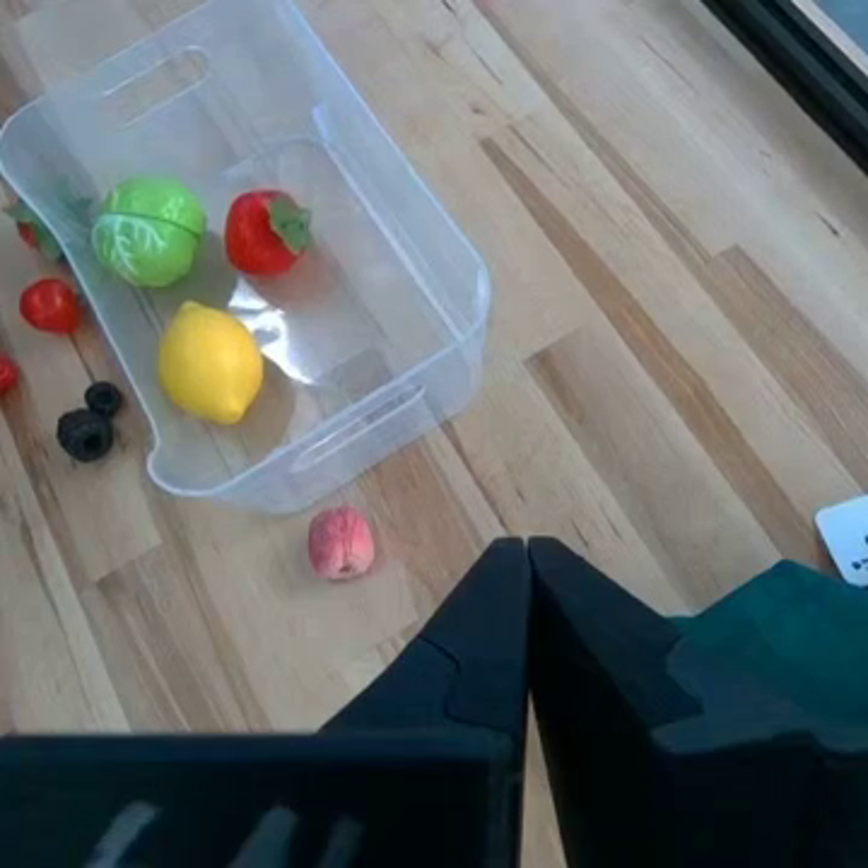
How is the green ball positioned relative to the camera? Give its x, y, z in centimeters, where the axes are x forward, y left, z up.
36.3, 14.2, 9.4
Give me the position of the yellow lemon, taking the gripper's closed fingertip point as the reference, in centimeters along the camera axes (x forward, y left, z up).
22.9, 11.6, 5.1
